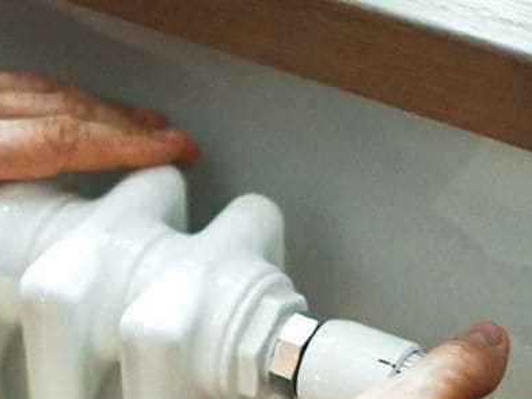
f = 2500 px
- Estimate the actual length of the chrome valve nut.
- 31 mm, roughly.
